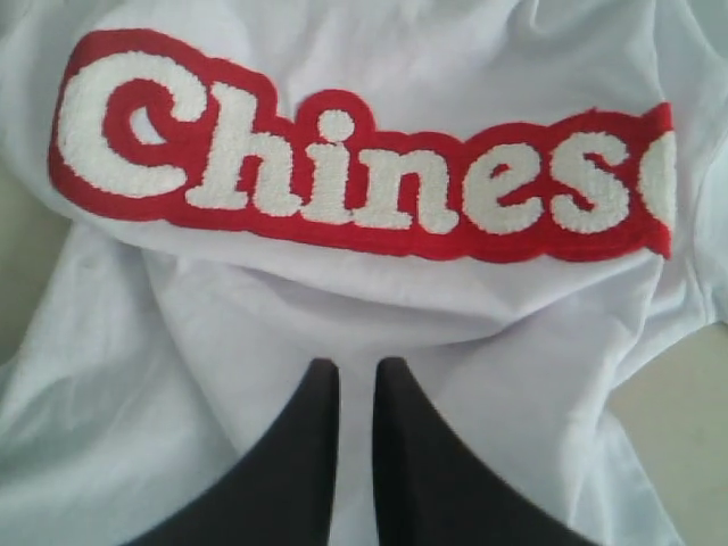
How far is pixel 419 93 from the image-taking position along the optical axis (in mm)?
274

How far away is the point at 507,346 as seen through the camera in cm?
24.2

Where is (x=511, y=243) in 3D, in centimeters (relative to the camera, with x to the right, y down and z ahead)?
(6.6, -0.2, 24.8)

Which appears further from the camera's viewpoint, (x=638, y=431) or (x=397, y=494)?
(x=638, y=431)

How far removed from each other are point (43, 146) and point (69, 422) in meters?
0.12

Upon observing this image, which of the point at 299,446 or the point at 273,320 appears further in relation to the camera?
the point at 273,320

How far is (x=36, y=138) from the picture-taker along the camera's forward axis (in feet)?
0.80

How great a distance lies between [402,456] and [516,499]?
1.7 centimetres

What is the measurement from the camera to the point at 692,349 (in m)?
0.25

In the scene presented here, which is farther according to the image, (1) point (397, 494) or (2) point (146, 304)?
(2) point (146, 304)

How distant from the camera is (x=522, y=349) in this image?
0.24m

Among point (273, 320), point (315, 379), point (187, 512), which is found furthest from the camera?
point (273, 320)

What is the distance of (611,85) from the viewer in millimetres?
273

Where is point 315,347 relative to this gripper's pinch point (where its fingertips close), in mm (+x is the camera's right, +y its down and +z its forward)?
(-19, 10, 121)

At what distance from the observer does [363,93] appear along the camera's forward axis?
273 millimetres

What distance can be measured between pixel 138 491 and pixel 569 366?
0.18 meters

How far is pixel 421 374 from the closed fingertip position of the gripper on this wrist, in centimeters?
12.9

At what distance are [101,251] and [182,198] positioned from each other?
0.149 ft

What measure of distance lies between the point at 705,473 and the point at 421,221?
0.16 meters

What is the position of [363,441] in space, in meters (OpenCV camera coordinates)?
(0.001, 0.083, 0.242)

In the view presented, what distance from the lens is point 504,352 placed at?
240 mm

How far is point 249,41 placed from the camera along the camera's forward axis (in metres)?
0.27

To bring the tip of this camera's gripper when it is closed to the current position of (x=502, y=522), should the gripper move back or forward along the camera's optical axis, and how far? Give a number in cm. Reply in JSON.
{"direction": "back", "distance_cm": 5.6}

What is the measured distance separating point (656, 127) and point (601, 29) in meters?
0.06

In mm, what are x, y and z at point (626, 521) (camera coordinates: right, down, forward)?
(107, 110, 230)

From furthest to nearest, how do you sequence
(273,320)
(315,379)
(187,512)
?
(273,320) → (315,379) → (187,512)

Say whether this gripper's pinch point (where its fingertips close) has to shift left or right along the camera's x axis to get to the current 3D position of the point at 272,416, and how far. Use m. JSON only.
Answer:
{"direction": "left", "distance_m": 0.037}
